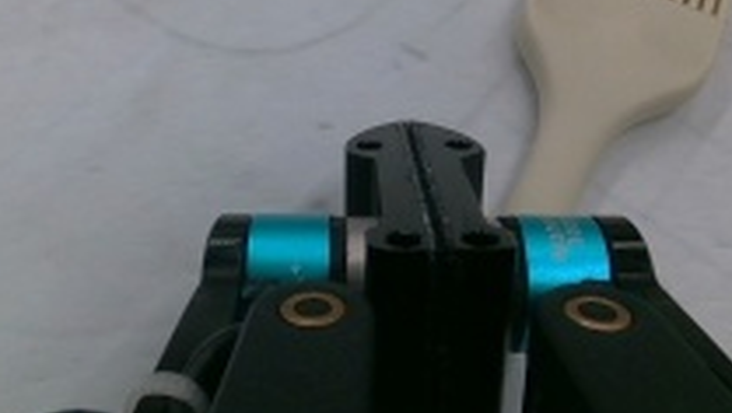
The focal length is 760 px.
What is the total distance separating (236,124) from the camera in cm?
12.2

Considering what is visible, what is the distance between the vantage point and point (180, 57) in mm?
127

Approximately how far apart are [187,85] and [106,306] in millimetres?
39

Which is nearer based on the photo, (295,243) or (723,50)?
(295,243)

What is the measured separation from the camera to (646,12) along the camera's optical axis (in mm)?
120

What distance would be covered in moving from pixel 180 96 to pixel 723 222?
8.7 cm

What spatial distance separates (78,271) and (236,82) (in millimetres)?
40

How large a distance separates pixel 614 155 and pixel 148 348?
0.07 metres

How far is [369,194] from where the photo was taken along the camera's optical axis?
0.291ft

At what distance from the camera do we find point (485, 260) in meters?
0.07

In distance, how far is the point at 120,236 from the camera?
0.370ft

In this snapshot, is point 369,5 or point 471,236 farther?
point 369,5

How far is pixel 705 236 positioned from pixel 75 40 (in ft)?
0.35

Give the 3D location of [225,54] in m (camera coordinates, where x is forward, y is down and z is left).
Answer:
(0.128, -0.026, 0.024)

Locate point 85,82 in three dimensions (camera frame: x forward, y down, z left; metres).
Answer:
(0.124, -0.021, 0.047)

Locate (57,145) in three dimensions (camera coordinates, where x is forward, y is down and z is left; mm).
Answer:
(119, -10, 49)

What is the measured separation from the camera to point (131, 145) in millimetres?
119

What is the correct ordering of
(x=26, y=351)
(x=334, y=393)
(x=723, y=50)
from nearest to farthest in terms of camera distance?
(x=334, y=393), (x=26, y=351), (x=723, y=50)

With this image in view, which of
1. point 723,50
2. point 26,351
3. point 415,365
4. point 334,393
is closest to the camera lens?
point 334,393

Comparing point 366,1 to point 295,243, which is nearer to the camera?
point 295,243

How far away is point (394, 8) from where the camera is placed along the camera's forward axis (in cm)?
13.3

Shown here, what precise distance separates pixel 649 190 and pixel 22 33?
107 millimetres

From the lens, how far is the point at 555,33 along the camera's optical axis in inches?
4.98
